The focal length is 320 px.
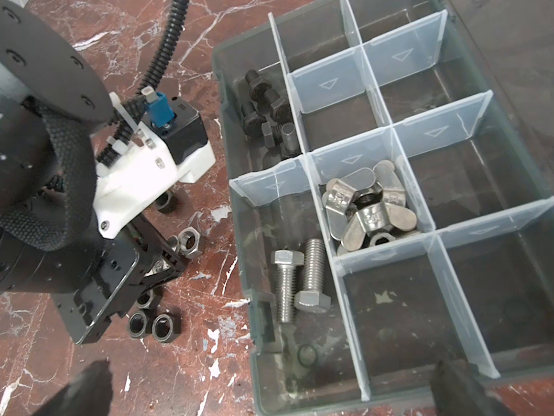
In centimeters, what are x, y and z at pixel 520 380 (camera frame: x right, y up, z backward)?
(12.2, -8.1, -17.0)

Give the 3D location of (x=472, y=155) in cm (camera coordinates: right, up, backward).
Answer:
(15.1, 3.8, -25.3)

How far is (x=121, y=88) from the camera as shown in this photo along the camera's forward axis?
1.344 feet

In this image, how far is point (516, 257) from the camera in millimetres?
225

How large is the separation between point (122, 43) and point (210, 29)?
0.463 ft

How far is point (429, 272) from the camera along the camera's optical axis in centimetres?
23.8

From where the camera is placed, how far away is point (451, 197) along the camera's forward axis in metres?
0.250

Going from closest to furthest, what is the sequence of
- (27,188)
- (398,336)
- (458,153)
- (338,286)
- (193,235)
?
(27,188), (338,286), (398,336), (458,153), (193,235)

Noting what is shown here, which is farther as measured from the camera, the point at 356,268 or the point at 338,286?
the point at 356,268

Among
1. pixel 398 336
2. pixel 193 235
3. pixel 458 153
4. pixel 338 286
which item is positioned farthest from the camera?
pixel 193 235

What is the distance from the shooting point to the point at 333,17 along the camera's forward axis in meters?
0.305

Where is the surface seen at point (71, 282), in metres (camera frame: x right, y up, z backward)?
(-0.121, -0.041, -0.190)

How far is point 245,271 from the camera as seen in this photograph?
0.232m

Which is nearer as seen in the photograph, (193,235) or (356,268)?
(356,268)

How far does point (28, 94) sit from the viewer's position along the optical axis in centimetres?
10.0

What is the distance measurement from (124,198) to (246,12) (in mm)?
296

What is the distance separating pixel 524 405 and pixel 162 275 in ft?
0.867

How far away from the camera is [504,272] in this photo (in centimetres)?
22.5

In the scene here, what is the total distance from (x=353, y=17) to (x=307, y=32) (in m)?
0.067

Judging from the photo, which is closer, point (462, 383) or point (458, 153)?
point (462, 383)

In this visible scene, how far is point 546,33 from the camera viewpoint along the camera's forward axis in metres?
0.267

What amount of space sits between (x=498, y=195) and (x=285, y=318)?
177 mm

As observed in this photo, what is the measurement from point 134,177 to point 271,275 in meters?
0.133
